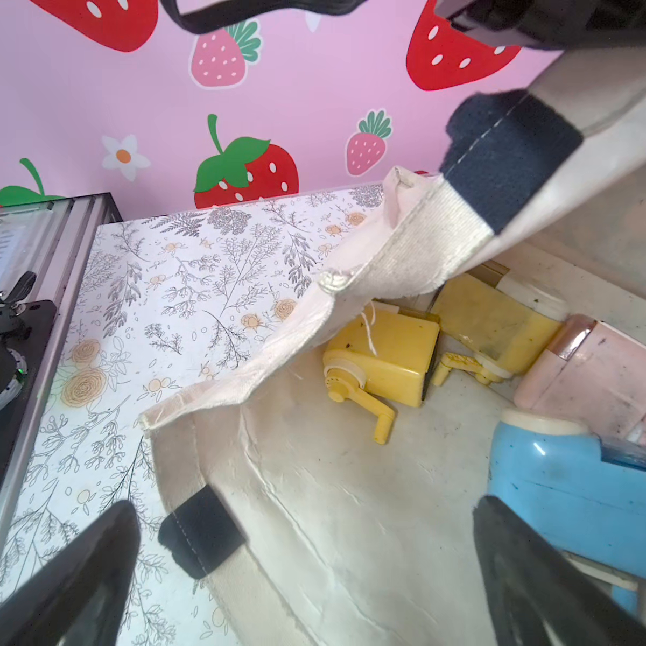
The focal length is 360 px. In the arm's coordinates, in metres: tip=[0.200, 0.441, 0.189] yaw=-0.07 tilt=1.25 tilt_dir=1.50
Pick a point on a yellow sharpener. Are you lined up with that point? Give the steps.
Yellow sharpener: at (385, 358)
Spot straight below the gripper: (304, 629)
Error right in the image: about 0.062 m
Error up in the image: about 0.147 m
Image right, in the arm's axes = (cos(yaw), sin(yaw)) = (cos(-0.07), sin(-0.07)) = (0.998, -0.070)
Image up, in the arm's axes = (-sin(yaw), cos(yaw)) = (0.070, 0.998)
Move = error right * image right + error up * image up = 0.062 * (0.998, -0.070) + 0.147 * (0.070, 0.998) = (0.072, 0.142) m
New position = tip + move = (0.200, 0.441) + (0.072, 0.142) = (0.272, 0.583) m
Distance to move = sqrt(0.072^2 + 0.142^2) = 0.159 m
Lined up (within 0.02 m)? 0.159 >= 0.02, so no
